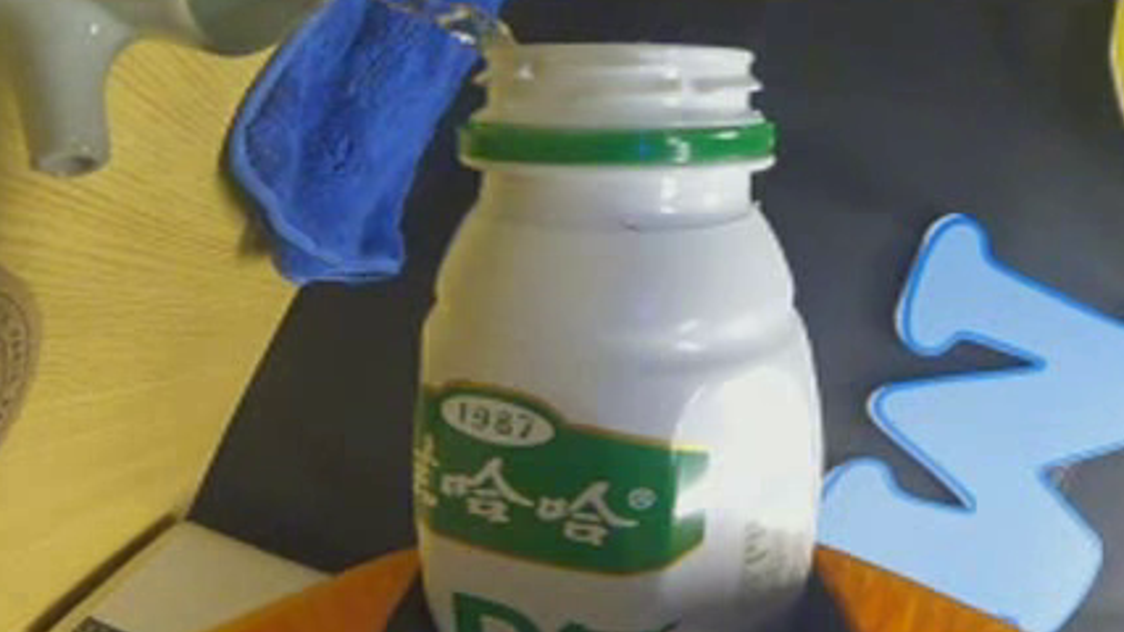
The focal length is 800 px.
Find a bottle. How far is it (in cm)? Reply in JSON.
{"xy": [619, 422], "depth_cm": 9.2}
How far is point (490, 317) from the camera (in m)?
0.096
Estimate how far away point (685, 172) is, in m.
0.092
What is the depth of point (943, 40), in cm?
49.5
